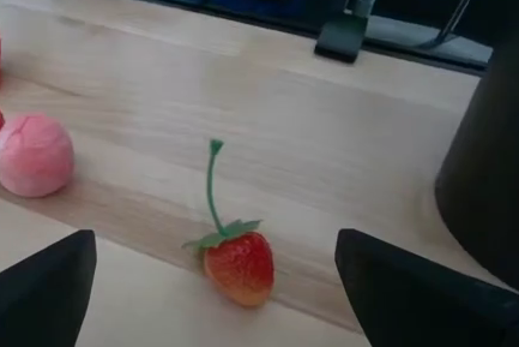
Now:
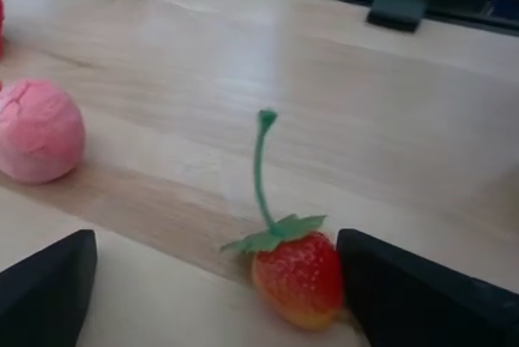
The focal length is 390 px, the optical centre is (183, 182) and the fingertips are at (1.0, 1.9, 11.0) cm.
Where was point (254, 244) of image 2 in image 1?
[206, 242]
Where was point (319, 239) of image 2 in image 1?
[255, 237]
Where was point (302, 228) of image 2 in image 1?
[243, 229]
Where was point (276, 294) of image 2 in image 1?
[221, 280]
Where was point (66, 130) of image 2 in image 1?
[59, 154]
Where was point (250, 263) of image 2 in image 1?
[203, 257]
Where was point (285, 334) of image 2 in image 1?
[231, 310]
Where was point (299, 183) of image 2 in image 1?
[249, 193]
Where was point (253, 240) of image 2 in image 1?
[206, 239]
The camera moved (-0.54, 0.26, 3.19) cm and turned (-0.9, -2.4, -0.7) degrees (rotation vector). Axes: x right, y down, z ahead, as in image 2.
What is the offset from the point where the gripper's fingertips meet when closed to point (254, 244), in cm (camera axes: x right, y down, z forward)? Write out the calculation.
In image 1: (206, 242)
Lens distortion: small
Corrected for the turn = (206, 242) rotated by (0.9, 2.4, 0.7) degrees = (222, 236)
Parallax in x = 222 - 254 = -32 px
Pixels from centre = 222 - 183 = 39 px
Depth = (focal length * move right - pixels from centre * move ahead) / parallax = (390 * (-0.54) - 39 * 3.19) / (-32) = (-210.6 - 124.41) / (-32) = -335.01 / (-32) = 10.5 cm
Right of the camera = (x - centre x) * depth / focal length = (254 - 183) * 10.5 / 390 = 1.9 cm
Down from the camera = (y - centre y) * depth / focal length = (244 - 182) * 10.5 / 390 = 1.7 cm
From the fingertips = (right, down, depth) - fingertips = (1.9, 1.7, 10.5) - (1.0, 1.9, 11.0) = (0.9, -0.2, -0.5) cm
Would the fingertips close on that exact spot? yes
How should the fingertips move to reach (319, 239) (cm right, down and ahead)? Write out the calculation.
In image 1: (255, 237)
Lens distortion: small
Corrected for the turn = (255, 237) rotated by (0.9, 2.4, 0.7) degrees = (271, 232)
Parallax in x = 271 - 319 = -48 px
Pixels from centre = 271 - 183 = 88 px
Depth = (focal length * move right - pixels from centre * move ahead) / parallax = (390 * (-0.54) - 88 * 3.19) / (-48) = (-210.6 - 280.72) / (-48) = -491.32 / (-48) = 10.2 cm
Right of the camera = (x - centre x) * depth / focal length = (319 - 183) * 10.2 / 390 = 3.6 cm
Down from the camera = (y - centre y) * depth / focal length = (239 - 182) * 10.2 / 390 = 1.5 cm
From the fingertips = (right, down, depth) - fingertips = (3.6, 1.5, 10.2) - (1.0, 1.9, 11.0) = (2.6, -0.4, -0.8) cm
Would the fingertips close on that exact spot? maybe
